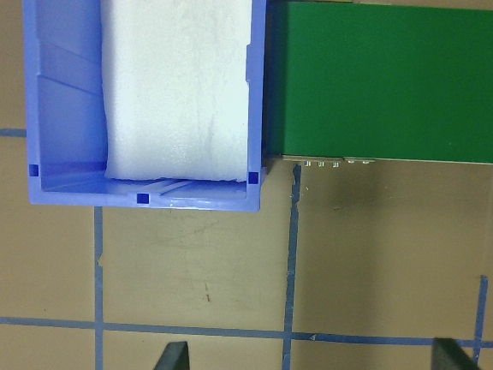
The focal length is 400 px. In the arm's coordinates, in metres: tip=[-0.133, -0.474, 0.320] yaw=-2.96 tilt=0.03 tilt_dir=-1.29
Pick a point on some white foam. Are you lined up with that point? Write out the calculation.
White foam: pixel (175, 90)
Spot straight below the gripper: (289, 231)
Error right in the image ≈ -0.120 m
Error up in the image ≈ 0.164 m
Image right, in the arm's axes = (cos(yaw), sin(yaw)) = (cos(-2.96), sin(-2.96)) = (-0.984, -0.181)
Image up, in the arm's axes = (-sin(yaw), cos(yaw)) = (0.181, -0.984)
Move = error right × image right + error up × image up = -0.120 × (-0.984, -0.181) + 0.164 × (0.181, -0.984) = (0.148, -0.140) m
Target = tip + move = (-0.133, -0.474) + (0.148, -0.140) = (0.015, -0.614) m
Length of the move = √(0.148² + (-0.140)²) = 0.204 m
Lined up (within 0.02 m)? 0.204 ≥ 0.02, so no
